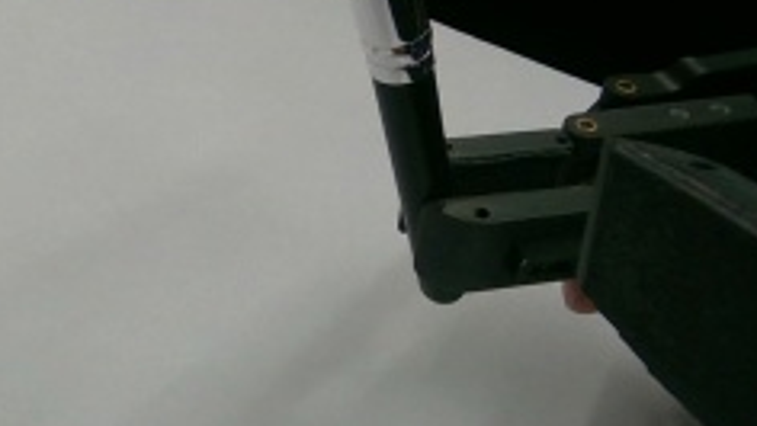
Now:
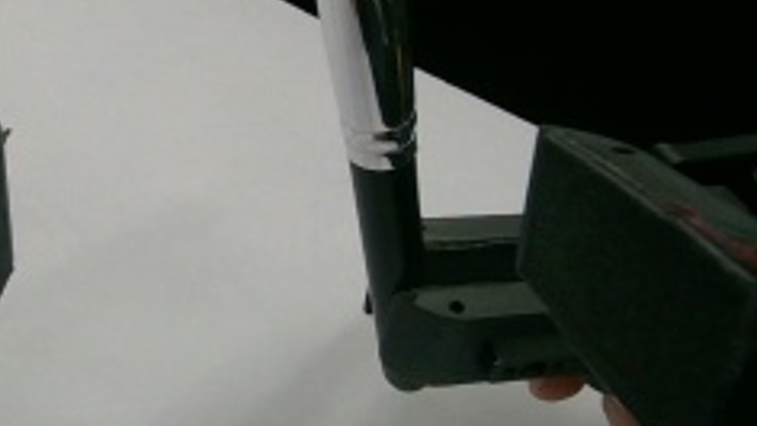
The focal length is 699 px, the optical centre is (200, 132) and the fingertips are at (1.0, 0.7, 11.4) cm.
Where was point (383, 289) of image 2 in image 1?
[413, 204]
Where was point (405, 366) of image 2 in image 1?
[436, 271]
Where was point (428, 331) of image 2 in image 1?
[456, 237]
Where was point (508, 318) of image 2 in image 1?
[532, 221]
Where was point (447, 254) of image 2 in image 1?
[473, 168]
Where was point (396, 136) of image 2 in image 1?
[412, 49]
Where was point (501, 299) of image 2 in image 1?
[527, 205]
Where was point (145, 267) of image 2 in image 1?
[177, 229]
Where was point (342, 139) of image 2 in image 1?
[364, 60]
